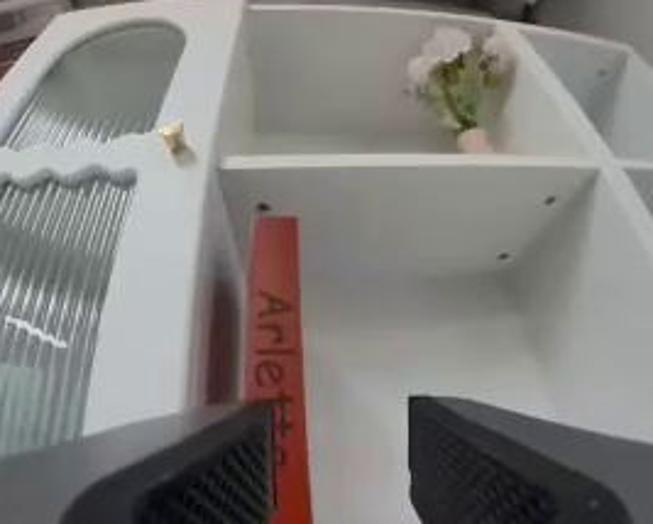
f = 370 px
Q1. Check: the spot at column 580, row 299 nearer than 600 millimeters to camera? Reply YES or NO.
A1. YES

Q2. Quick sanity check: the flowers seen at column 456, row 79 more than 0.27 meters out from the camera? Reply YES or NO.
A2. YES

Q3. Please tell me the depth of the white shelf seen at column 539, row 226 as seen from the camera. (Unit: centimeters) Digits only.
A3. 42.9

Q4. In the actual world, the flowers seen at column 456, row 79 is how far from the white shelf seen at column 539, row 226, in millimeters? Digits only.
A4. 230

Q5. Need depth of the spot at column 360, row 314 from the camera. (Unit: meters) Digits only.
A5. 0.500

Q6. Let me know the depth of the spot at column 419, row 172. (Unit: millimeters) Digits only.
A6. 332

